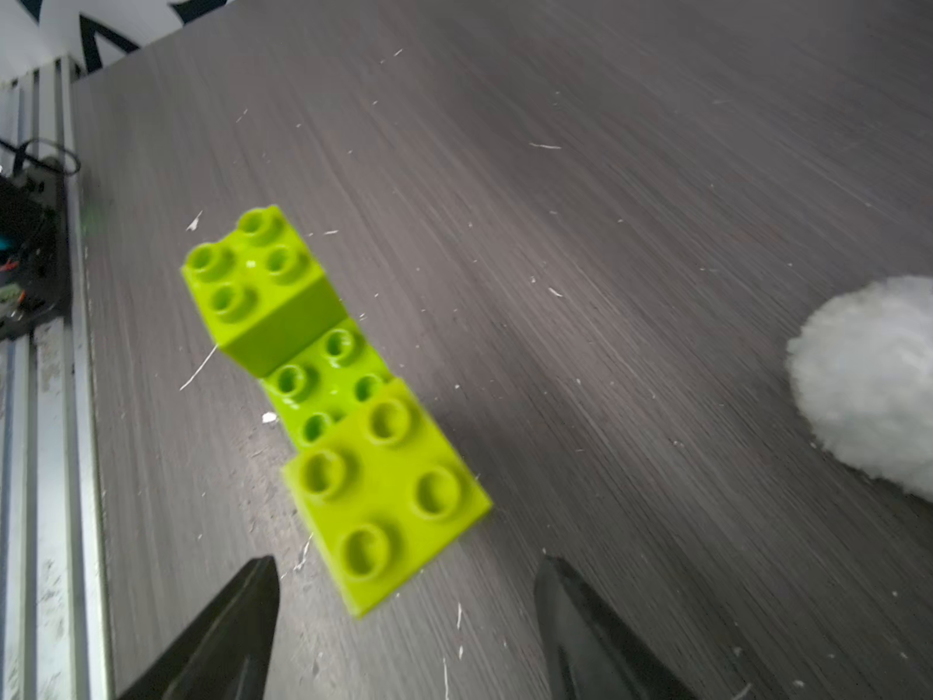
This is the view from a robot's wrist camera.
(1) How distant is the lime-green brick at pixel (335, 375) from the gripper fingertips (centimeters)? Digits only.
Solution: 5.2
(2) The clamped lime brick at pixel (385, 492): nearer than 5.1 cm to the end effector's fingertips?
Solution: Yes
